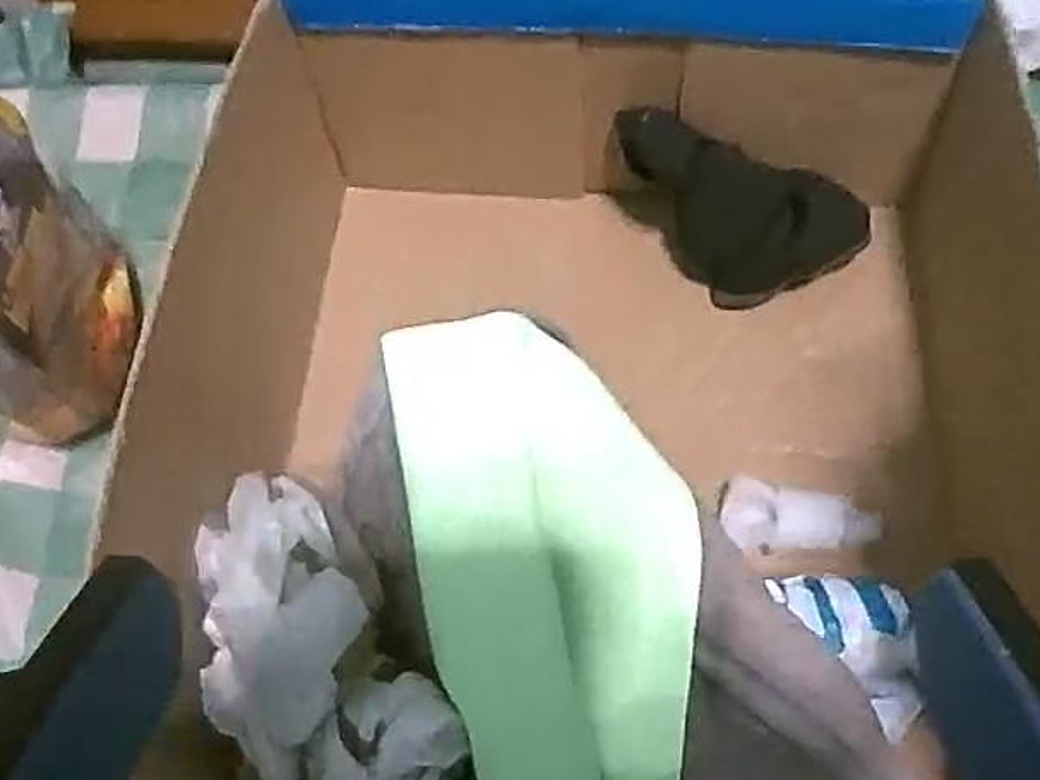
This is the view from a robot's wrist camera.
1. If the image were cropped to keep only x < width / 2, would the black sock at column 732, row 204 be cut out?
yes
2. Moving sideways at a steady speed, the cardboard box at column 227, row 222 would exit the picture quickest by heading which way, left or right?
left
